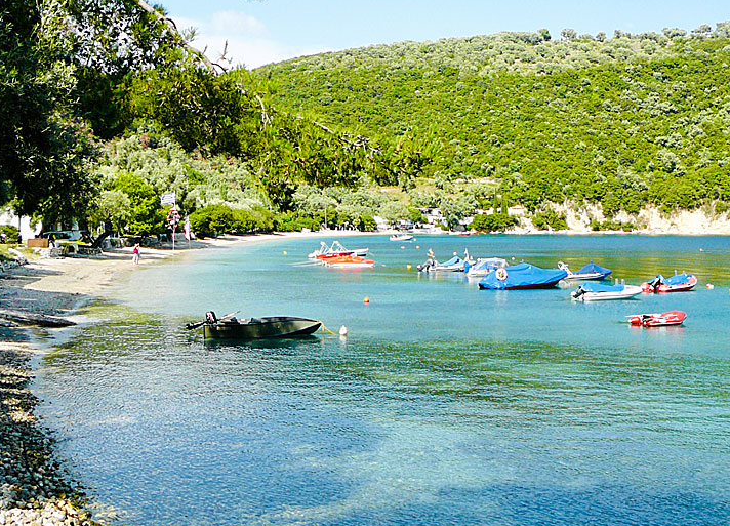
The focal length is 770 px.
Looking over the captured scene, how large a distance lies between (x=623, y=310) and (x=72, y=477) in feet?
118

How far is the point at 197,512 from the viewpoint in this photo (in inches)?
514

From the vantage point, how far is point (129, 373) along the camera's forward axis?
78.3ft

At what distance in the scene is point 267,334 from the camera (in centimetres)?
3030

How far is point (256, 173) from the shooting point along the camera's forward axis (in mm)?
12564

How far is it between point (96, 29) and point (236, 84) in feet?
9.73

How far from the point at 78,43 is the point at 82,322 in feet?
70.5

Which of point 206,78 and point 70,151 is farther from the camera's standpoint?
point 70,151

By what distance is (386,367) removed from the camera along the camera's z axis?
85.8ft

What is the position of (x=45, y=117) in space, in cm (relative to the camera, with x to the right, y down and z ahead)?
(-721, -329, 1754)

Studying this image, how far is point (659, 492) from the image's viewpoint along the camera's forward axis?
46.9 ft

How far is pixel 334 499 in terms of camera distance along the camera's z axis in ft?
45.3

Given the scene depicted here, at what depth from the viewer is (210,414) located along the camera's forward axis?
19540mm

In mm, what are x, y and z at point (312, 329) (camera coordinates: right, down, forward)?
(-2117, 2677, 31049)

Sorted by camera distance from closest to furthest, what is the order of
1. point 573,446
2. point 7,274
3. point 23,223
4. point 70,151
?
point 573,446 < point 70,151 < point 7,274 < point 23,223

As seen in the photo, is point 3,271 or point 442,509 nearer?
point 442,509

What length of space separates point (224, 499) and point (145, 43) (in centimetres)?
810

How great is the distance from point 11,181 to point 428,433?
12.1m

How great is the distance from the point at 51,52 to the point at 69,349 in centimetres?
1445

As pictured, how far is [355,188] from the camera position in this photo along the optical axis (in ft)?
40.2

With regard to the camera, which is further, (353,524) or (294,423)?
(294,423)

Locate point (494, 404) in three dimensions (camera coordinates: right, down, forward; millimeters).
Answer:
(3545, 3864, 20993)

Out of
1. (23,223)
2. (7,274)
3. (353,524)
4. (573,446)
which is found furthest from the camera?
(23,223)
